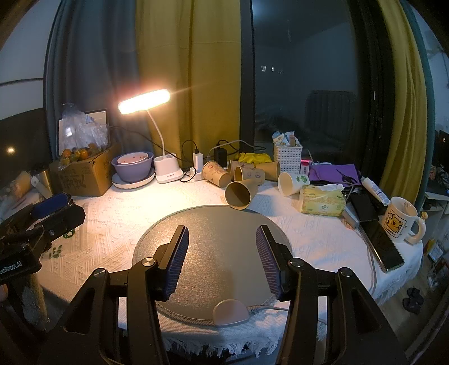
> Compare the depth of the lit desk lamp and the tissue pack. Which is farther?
The lit desk lamp
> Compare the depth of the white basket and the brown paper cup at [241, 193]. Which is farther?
The white basket
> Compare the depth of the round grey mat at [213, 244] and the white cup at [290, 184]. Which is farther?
The white cup
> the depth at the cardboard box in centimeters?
44.1 centimeters
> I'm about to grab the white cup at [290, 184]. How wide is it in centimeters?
6.1 centimeters
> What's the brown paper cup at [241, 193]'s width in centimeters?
8.2 centimeters
